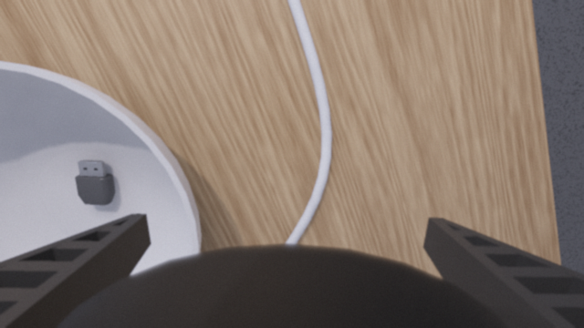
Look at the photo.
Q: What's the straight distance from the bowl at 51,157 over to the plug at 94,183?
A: 3.4 centimetres.
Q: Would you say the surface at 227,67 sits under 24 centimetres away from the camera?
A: Yep.
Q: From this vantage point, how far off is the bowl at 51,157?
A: 17.3 centimetres.
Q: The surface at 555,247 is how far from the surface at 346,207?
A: 15.1 centimetres.
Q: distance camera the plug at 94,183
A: 16.8 centimetres.
